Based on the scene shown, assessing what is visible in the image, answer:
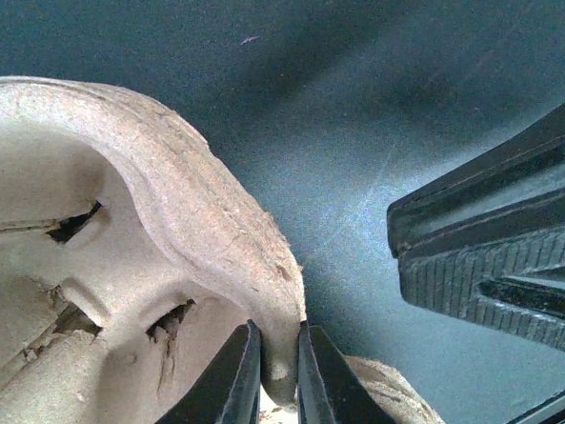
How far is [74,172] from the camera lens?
0.103 m

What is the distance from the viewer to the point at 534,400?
0.704 ft

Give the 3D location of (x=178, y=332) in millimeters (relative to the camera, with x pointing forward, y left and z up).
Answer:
(134, 38, -44)

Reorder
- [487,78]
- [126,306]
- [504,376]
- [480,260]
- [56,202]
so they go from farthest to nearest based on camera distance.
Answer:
[504,376] → [487,78] → [126,306] → [56,202] → [480,260]

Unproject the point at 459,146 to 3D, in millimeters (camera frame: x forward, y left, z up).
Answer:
(169, -80, 30)

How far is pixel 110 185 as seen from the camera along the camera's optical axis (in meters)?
0.111

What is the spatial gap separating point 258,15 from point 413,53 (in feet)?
0.215

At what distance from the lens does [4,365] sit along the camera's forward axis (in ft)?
0.356

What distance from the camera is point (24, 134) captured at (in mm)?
84

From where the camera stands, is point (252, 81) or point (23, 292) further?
point (252, 81)

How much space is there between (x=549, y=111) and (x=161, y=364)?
0.197 meters

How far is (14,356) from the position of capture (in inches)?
4.37

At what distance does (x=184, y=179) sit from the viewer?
0.080 m

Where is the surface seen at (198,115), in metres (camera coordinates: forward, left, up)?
(0.149, 0.034, 0.038)

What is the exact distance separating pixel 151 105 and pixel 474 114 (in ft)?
0.464

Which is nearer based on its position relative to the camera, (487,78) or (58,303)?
(58,303)

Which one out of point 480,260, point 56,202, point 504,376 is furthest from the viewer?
point 504,376

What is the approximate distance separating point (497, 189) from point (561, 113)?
2.3 centimetres

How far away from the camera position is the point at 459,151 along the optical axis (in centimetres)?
16.9

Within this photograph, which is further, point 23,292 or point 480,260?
point 23,292

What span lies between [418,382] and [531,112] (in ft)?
0.477

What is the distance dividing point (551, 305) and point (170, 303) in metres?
0.115

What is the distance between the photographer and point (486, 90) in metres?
0.164
